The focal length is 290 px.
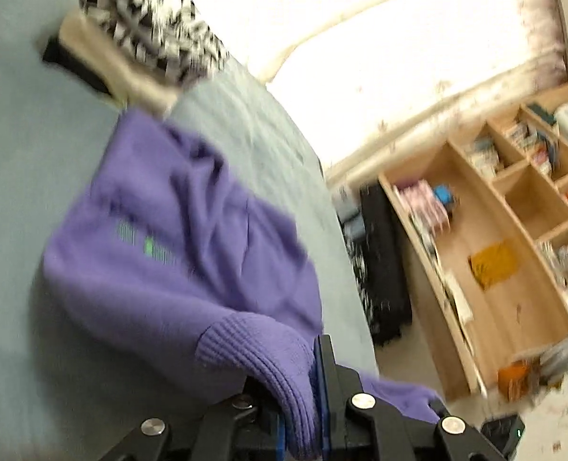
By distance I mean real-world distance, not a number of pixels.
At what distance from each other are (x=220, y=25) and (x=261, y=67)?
0.937ft

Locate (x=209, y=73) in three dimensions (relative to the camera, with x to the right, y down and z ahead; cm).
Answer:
(-11.7, -24.9, 40.4)

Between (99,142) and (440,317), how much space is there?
4.463ft

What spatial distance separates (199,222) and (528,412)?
1392 mm

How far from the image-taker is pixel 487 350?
988mm

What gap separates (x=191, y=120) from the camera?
548 millimetres

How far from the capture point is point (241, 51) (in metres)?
1.145

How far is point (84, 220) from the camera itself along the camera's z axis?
0.220 metres

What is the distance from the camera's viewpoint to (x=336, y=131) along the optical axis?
150.2cm

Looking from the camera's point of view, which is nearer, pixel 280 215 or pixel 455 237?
pixel 280 215

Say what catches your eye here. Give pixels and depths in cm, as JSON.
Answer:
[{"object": "purple hoodie", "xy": [184, 253], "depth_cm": 33.8}]

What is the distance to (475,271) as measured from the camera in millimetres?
1213

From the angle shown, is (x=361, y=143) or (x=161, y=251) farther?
(x=361, y=143)

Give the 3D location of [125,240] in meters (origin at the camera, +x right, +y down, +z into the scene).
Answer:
(-0.155, 0.006, 0.257)

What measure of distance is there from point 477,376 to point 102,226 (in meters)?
1.199

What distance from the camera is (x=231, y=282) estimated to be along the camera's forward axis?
14.48 inches

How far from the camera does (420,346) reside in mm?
1228

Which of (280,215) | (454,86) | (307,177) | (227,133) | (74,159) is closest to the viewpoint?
(74,159)
